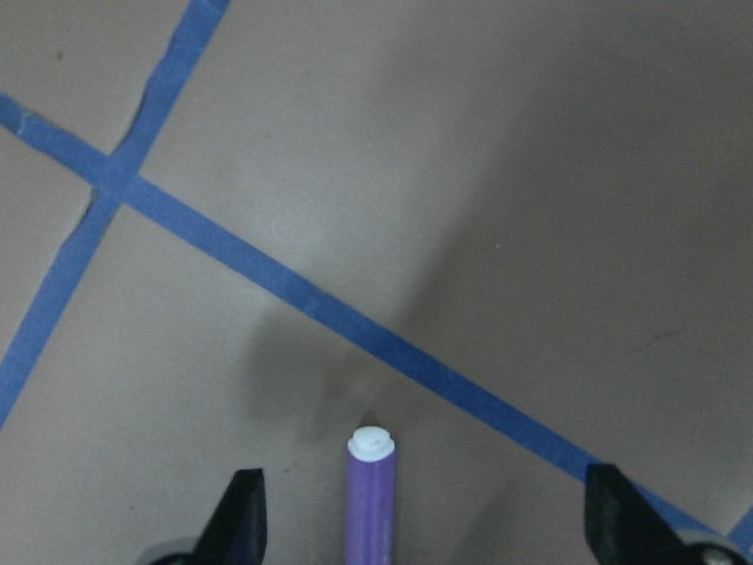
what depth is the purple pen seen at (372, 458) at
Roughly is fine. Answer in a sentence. The range from the camera to the purple pen seen at (372, 458) is 17 cm.
